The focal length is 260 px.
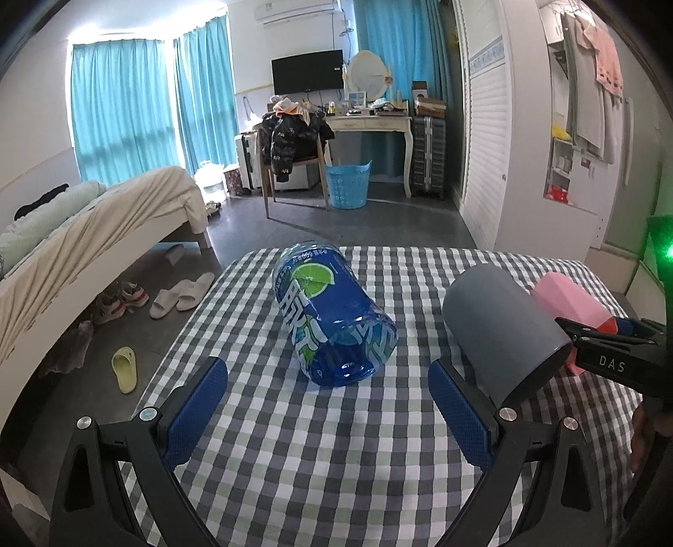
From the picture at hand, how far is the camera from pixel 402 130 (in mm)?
1744

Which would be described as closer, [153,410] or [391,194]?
[153,410]

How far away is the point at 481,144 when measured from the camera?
3.733 ft

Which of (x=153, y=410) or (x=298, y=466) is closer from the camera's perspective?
(x=153, y=410)

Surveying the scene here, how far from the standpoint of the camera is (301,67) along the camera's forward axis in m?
1.851

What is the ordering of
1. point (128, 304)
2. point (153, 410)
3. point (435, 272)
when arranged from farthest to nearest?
point (128, 304) → point (435, 272) → point (153, 410)

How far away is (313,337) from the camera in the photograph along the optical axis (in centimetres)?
15.0

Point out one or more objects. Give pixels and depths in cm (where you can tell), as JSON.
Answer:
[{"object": "bed", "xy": [97, 227]}, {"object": "blue laundry basket", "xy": [347, 185], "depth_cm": 179.3}, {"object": "lime label", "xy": [332, 320], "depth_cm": 15.4}]

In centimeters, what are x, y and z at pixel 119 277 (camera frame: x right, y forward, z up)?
(-124.4, 117.8, 6.7)

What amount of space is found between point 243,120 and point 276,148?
1608mm

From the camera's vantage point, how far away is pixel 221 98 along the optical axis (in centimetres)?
233.1

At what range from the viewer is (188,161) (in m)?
2.902

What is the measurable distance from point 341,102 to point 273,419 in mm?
2589

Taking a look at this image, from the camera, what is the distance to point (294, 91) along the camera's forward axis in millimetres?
2041

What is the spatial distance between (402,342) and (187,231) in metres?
1.578

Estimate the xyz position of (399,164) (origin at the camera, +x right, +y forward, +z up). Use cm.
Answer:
(69.2, 221.7, 119.3)

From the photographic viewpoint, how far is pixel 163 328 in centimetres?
98.9

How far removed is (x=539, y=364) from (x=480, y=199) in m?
1.458
